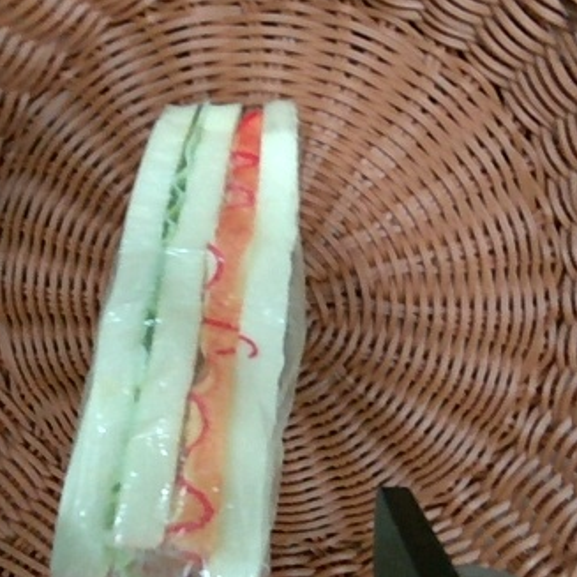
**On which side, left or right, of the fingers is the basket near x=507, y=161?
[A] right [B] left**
[A]

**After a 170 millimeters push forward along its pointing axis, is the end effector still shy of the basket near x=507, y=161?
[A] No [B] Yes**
[A]

